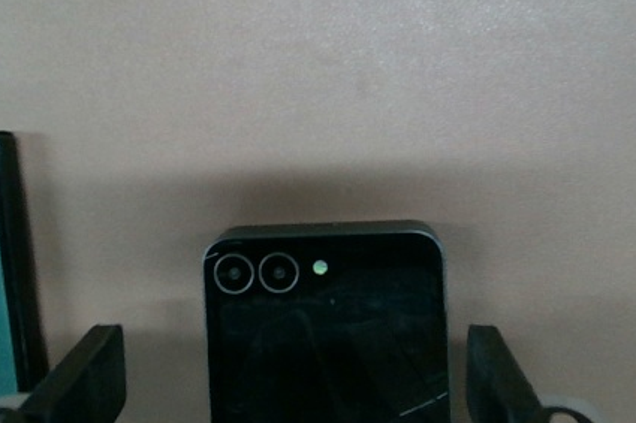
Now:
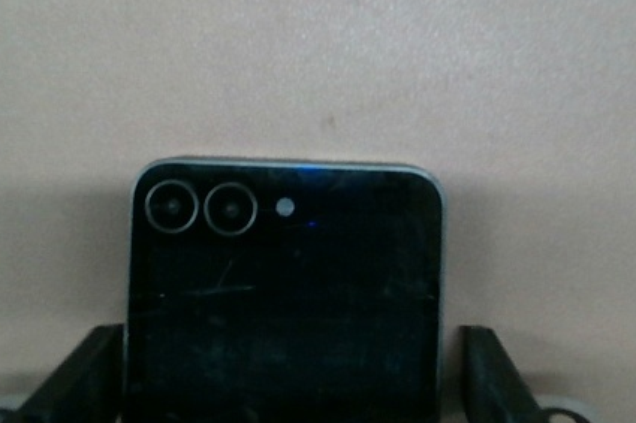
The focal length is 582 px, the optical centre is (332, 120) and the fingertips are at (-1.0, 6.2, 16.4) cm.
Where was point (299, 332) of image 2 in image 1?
[339, 359]
